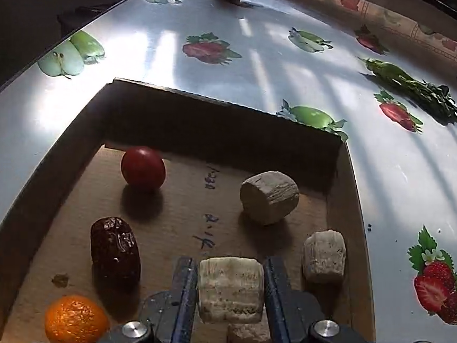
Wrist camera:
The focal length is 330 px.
Query: If this photo were printed on thin paper and viewed through the back against a light, would the red cherry tomato seen at <143, 168> appear to the left or right of the round pale chunk seen at <269, 196>?
1: right 2: left
Result: 1
Query: If this image were mirrored left-to-right, would the dark red date then be to the left or right of the pale ribbed chunk seen at <230, 289>?
1: left 2: right
Result: 2
Query: Numbering them 1 and 2 from the right in this photo, which gets number 1, the round pale chunk seen at <269, 196> or the dark red date?
1: the dark red date 2: the round pale chunk
Result: 2
Query: If a photographer sorted just the pale ribbed chunk seen at <230, 289> and the dark red date into near and far layers, would the pale ribbed chunk seen at <230, 289> go in the background or the foreground?
1: the background 2: the foreground
Result: 2
Query: If the arm adds an item to the left end of the row formed by the pale ribbed chunk seen at <230, 289> and the red cherry tomato seen at <143, 168>, which one does it go next to, the red cherry tomato seen at <143, 168> or the pale ribbed chunk seen at <230, 289>?
1: the red cherry tomato 2: the pale ribbed chunk
Result: 1
Query: Towing the dark red date and the pale ribbed chunk seen at <230, 289> away from the lens together, is the dark red date the trailing one?
1: no 2: yes
Result: 1
